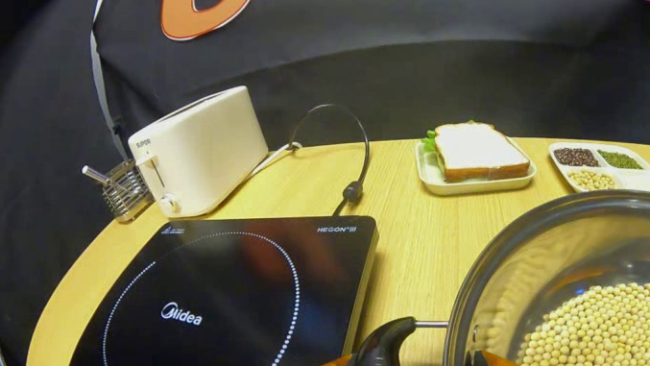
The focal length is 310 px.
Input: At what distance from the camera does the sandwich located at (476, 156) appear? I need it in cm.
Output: 32.4 centimetres.
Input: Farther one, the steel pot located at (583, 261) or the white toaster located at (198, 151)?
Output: The white toaster.
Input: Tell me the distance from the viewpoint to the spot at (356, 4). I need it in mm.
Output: 497 millimetres.
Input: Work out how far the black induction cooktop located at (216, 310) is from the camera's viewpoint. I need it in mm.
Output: 194 millimetres.
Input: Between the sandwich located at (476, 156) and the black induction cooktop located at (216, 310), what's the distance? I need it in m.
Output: 0.318 metres.
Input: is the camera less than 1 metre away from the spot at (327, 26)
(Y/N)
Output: Y.
